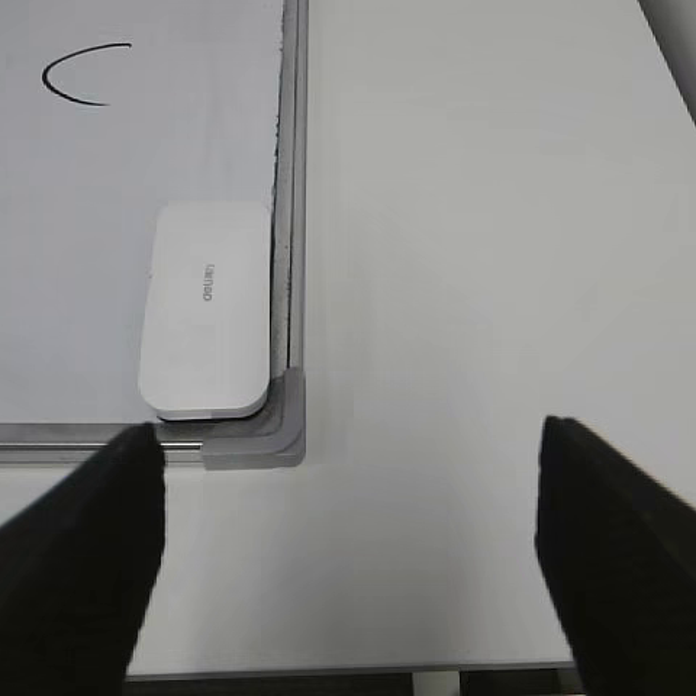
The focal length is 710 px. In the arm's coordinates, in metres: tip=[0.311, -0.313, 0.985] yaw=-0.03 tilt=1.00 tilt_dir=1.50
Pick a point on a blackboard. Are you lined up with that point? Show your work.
Blackboard: at (64, 218)
Going straight down, the gripper lands at: (310, 653)
Gap right in the picture: about -0.146 m
Gap up in the picture: about 0.234 m
Picture right, in the arm's axes = (cos(yaw), sin(yaw)) = (cos(-0.03), sin(-0.03)) = (1.000, -0.030)
Picture up, in the arm's axes = (-sin(yaw), cos(yaw)) = (0.030, 1.000)
Move = gap right * picture right + gap up * picture up = -0.146 * (1.000, -0.030) + 0.234 * (0.030, 1.000) = (-0.139, 0.238) m
Target = tip + move = (0.311, -0.313) + (-0.139, 0.238) = (0.172, -0.075) m
Distance to move = sqrt((-0.139)^2 + 0.238^2) = 0.276 m
Lined up (within 0.02 m)? 0.276 >= 0.02, so no
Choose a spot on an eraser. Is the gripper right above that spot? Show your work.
Eraser: at (205, 309)
Going straight down, the gripper lands at: (310, 653)
Gap right in the picture: about -0.055 m
Gap up in the picture: about 0.150 m
Picture right, in the arm's axes = (cos(yaw), sin(yaw)) = (cos(-0.03), sin(-0.03)) = (1.000, -0.030)
Picture up, in the arm's axes = (-sin(yaw), cos(yaw)) = (0.030, 1.000)
Move = gap right * picture right + gap up * picture up = -0.055 * (1.000, -0.030) + 0.150 * (0.030, 1.000) = (-0.051, 0.152) m
Target = tip + move = (0.311, -0.313) + (-0.051, 0.152) = (0.260, -0.161) m
Distance to move = sqrt((-0.051)^2 + 0.152^2) = 0.160 m
Lined up (within 0.02 m)? 0.160 >= 0.02, so no
